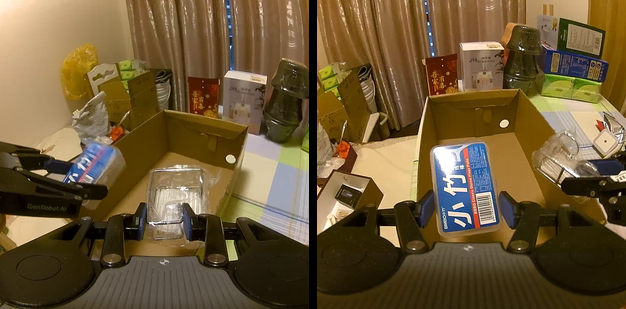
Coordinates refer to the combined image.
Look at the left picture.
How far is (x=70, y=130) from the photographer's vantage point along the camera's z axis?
56.75 inches

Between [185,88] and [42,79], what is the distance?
1.293 m

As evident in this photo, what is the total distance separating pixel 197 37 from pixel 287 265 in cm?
165.9

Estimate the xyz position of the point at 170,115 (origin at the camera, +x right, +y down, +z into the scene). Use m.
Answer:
(0.039, -0.096, 0.425)

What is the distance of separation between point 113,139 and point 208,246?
1052mm

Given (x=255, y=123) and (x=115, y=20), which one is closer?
(x=255, y=123)

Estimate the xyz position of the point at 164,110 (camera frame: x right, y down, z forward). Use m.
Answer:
(0.024, -0.109, 0.431)

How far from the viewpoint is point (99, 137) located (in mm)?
1032

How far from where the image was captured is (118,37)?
5.334 feet

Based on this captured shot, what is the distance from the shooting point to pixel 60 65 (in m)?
1.266

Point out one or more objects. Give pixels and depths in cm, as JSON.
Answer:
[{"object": "checked tablecloth", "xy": [283, 180], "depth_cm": 35.3}]

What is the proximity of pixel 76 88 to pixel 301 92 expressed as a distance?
147.4 cm

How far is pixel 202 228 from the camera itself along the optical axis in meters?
0.090

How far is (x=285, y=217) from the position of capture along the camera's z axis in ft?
0.909

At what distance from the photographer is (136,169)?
0.402 meters

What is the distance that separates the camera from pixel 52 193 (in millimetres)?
118

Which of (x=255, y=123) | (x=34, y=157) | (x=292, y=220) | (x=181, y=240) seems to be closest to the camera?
(x=181, y=240)

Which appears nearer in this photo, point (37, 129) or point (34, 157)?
point (34, 157)
